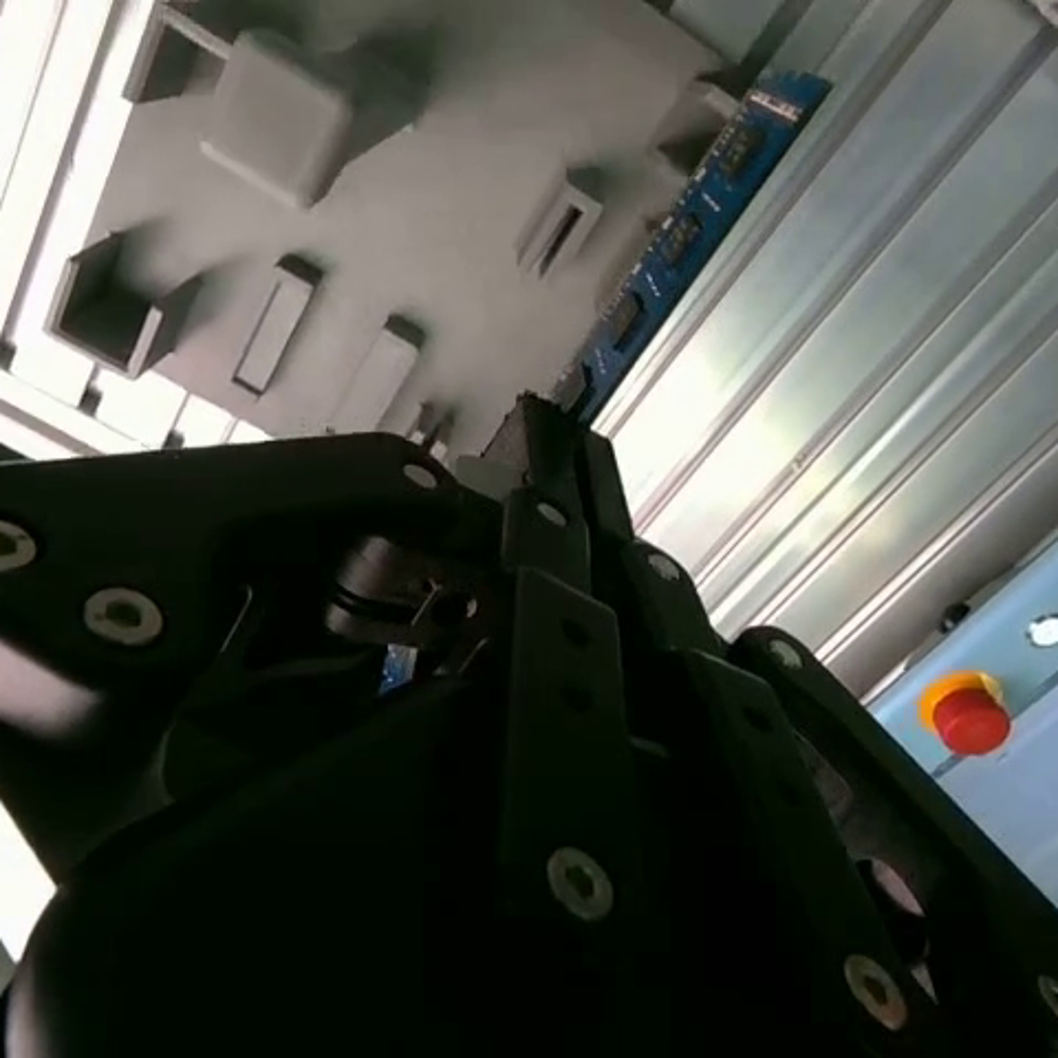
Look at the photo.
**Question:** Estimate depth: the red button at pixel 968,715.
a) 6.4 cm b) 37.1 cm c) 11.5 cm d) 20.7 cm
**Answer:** b

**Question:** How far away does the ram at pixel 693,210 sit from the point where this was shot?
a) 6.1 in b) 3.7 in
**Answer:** a

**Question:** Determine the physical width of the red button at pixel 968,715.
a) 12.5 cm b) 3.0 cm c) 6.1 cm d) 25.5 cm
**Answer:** b

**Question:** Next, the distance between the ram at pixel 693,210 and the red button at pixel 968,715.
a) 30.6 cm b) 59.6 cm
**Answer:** a

